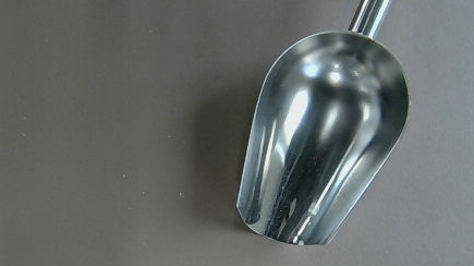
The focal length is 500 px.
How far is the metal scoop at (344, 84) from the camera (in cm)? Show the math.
True size ~ 9.1 cm
Opposite edges: (271, 67), (409, 99)
Size in the image = sqrt((409 - 271)**2 + (99 - 67)**2) = 142 px
Depth = focal length * true size / size in the image = 500 * 9.1 / 142 = 32.0 cm
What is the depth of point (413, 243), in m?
0.367
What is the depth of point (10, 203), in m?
0.365
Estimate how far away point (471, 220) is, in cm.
36.7
